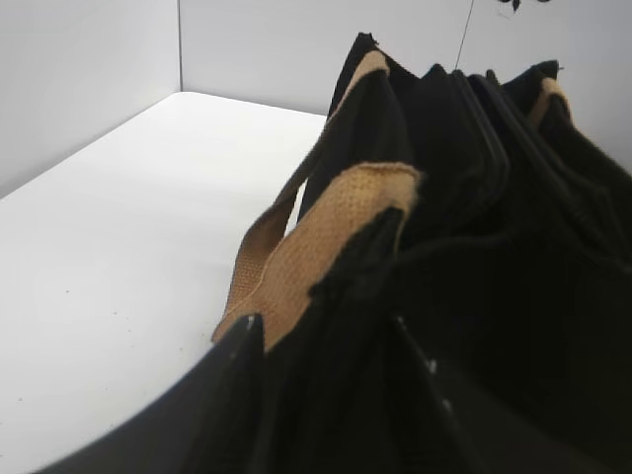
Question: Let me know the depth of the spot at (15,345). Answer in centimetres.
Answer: 24.7 centimeters

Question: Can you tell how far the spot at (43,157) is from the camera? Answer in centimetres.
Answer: 40.6 centimeters

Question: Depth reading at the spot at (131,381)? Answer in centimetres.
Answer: 23.2 centimeters

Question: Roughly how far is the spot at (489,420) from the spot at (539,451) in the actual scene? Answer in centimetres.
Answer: 0.9 centimeters

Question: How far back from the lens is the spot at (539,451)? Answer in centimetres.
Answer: 6.7 centimeters

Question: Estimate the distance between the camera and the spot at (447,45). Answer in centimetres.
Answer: 55.5 centimeters

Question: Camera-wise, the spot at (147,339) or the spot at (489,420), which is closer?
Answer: The spot at (489,420)

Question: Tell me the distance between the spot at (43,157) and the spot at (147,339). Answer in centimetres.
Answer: 23.3 centimeters

